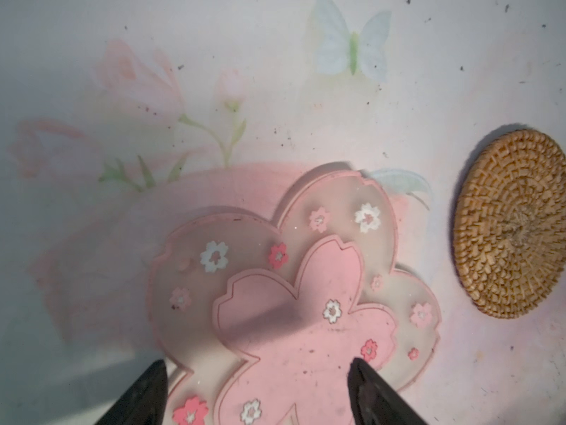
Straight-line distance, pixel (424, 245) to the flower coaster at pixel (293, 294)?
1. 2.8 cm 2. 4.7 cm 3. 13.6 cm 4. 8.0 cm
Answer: 4
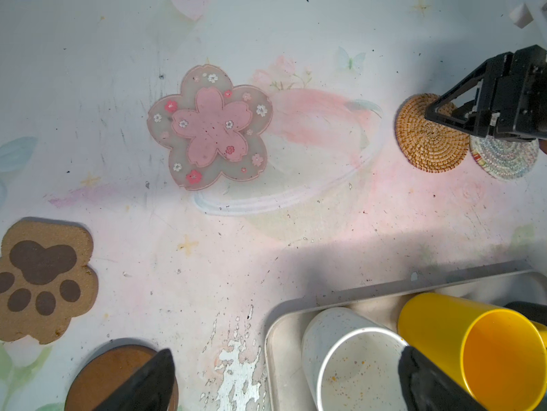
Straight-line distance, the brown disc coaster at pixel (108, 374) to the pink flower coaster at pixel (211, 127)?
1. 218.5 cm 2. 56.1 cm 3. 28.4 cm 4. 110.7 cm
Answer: 3
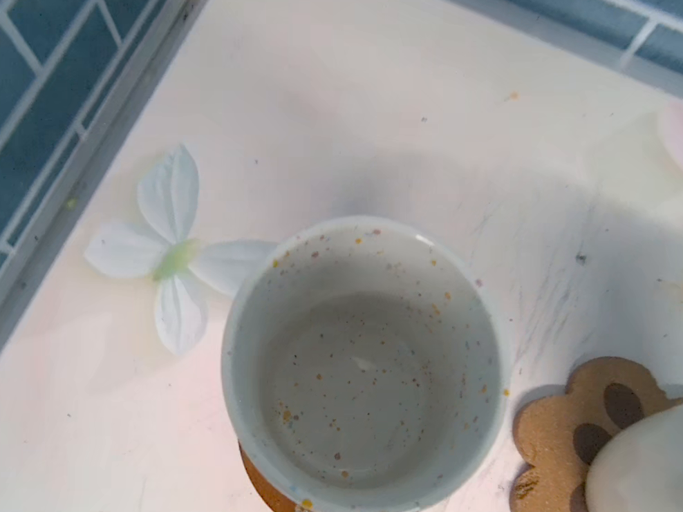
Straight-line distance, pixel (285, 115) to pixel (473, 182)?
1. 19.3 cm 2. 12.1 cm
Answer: 2
